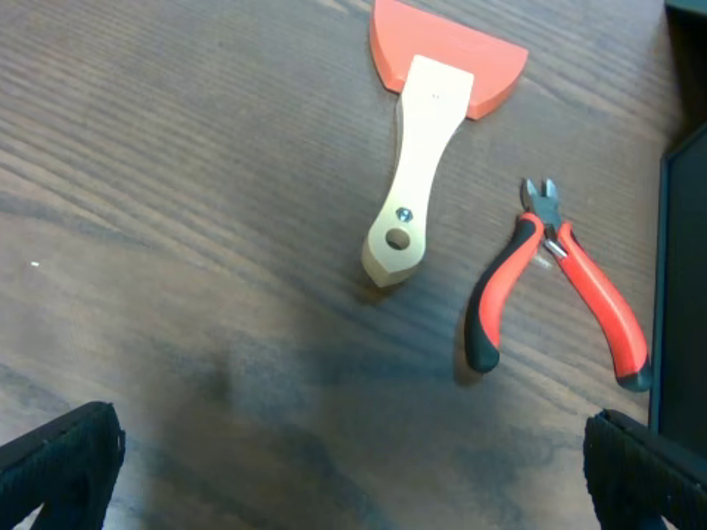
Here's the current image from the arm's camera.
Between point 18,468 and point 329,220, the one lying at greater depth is point 329,220.
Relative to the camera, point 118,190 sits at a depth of 8 inches.
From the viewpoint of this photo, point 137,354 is 7 inches away.
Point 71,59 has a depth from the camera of 9 inches.
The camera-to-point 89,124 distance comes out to 8 inches.
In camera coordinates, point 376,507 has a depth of 7 inches.
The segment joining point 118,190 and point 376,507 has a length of 6 inches.
